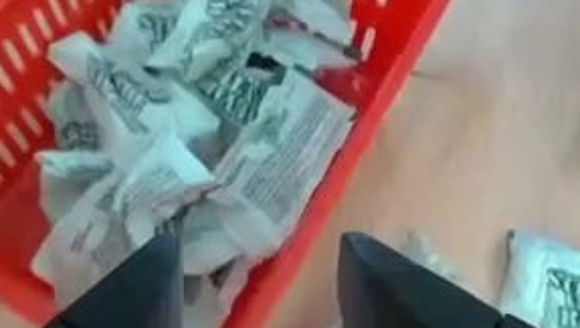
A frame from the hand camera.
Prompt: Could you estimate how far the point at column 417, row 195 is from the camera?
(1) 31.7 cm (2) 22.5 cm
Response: (2) 22.5 cm

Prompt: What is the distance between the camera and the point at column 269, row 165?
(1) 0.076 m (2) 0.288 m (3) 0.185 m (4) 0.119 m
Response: (3) 0.185 m

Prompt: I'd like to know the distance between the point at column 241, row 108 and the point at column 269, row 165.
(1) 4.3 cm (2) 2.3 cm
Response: (2) 2.3 cm

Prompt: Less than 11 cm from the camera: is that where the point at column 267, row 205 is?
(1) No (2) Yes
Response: (1) No

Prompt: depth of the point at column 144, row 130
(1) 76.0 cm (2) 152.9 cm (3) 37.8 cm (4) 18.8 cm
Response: (4) 18.8 cm

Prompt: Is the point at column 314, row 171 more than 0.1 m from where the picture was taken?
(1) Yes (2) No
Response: (1) Yes

